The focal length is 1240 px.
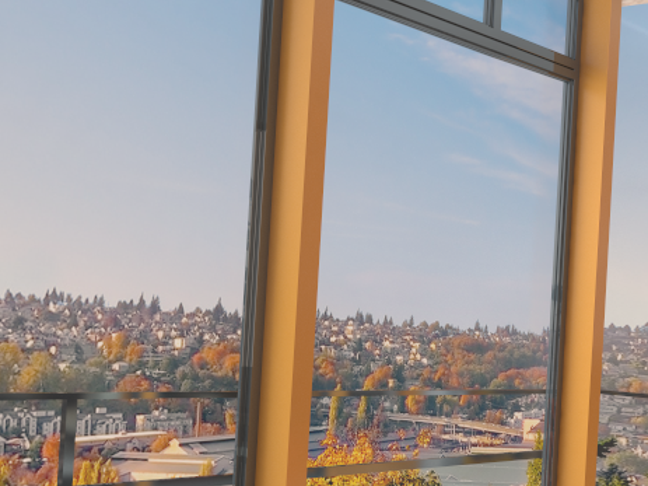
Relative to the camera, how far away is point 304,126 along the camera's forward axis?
15.4 feet

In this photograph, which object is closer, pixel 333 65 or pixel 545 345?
pixel 333 65

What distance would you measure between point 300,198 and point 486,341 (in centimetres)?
164

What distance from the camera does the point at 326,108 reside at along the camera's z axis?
4.78 metres

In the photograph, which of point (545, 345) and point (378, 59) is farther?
point (545, 345)

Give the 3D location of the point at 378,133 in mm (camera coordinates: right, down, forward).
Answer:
(234, -463, 5311)

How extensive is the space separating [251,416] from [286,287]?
1.66 ft

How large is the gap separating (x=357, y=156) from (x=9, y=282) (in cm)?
176

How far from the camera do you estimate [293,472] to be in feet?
15.2

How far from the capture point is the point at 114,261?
4.27m

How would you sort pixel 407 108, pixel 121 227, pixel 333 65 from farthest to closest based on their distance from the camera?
1. pixel 407 108
2. pixel 333 65
3. pixel 121 227

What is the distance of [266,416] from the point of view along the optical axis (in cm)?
471

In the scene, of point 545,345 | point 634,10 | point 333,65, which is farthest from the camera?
point 634,10

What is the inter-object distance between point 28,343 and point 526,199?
296 centimetres

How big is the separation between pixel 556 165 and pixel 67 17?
304 cm

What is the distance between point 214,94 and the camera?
4.62 meters

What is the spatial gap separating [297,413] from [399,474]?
0.96 m

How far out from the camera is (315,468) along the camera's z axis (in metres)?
5.02

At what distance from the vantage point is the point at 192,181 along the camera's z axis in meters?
4.53

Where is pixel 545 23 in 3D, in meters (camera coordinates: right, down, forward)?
(1.12, -1.11, 6.29)

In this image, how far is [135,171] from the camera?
4.34 meters

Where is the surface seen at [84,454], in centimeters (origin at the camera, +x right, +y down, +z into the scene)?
(-80, 71, 417)

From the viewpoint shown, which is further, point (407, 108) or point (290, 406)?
point (407, 108)
